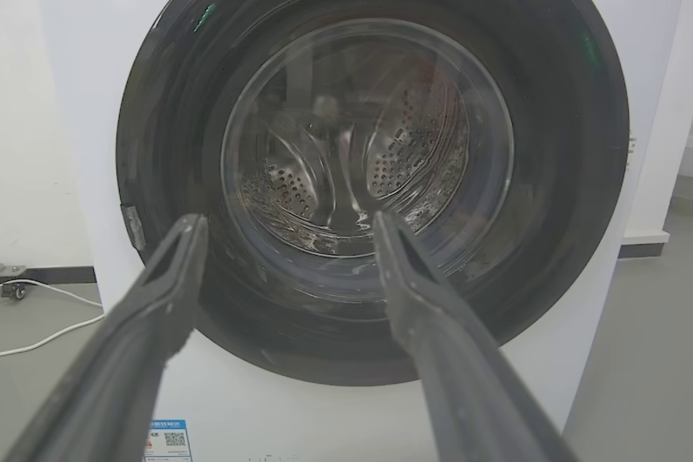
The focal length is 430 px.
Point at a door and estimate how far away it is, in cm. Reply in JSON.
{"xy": [579, 159], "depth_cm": 40.6}
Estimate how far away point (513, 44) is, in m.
0.378
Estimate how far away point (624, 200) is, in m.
0.464
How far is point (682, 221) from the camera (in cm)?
136.2
